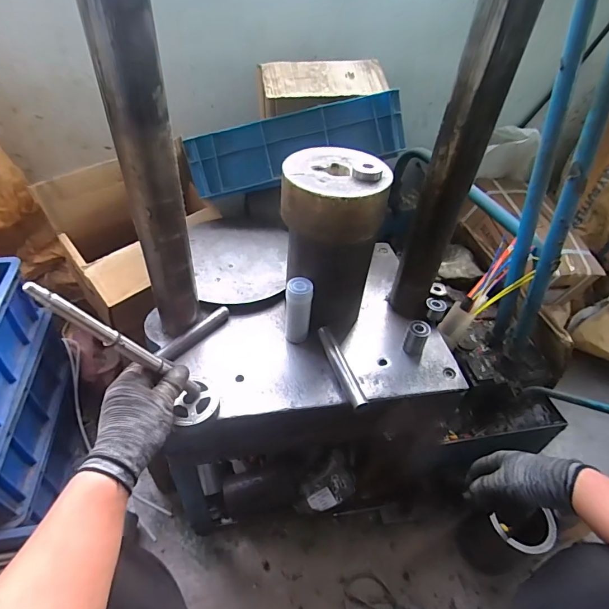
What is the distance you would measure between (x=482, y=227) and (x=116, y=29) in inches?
42.39

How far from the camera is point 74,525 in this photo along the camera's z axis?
34.3 cm

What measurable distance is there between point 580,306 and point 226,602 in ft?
4.40

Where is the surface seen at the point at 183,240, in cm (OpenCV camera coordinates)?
(-16.7, -8.9, 54.9)

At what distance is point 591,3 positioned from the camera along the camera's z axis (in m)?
0.51

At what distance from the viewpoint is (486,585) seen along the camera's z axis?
0.81m

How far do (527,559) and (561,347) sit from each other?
40.3 centimetres

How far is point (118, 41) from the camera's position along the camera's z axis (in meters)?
0.37

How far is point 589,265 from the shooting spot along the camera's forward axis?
3.551ft

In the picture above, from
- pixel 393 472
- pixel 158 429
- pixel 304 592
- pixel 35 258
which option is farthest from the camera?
pixel 35 258

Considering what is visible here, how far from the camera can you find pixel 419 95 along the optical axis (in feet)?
3.38

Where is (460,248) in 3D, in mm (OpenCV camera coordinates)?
(396, -143, 1022)

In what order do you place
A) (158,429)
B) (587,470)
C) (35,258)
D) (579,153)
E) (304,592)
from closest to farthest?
(158,429), (587,470), (579,153), (304,592), (35,258)

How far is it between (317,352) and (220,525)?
0.49 metres

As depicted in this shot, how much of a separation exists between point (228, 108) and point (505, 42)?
0.73 meters

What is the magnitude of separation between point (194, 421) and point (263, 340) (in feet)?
0.64

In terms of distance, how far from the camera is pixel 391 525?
0.87 meters

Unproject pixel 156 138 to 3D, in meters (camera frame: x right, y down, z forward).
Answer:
(-0.161, -0.181, 0.436)

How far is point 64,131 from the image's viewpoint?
1034mm

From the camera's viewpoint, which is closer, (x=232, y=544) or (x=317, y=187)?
(x=317, y=187)

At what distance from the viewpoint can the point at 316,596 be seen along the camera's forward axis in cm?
77.6

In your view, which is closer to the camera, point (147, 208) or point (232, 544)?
point (147, 208)

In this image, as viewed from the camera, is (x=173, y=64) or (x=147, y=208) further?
(x=173, y=64)
